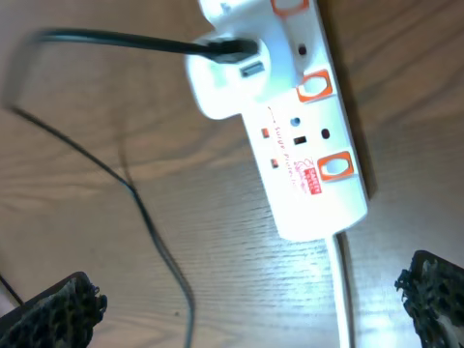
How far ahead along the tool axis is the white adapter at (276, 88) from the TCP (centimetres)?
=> about 11.5 centimetres
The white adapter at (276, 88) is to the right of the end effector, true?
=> yes
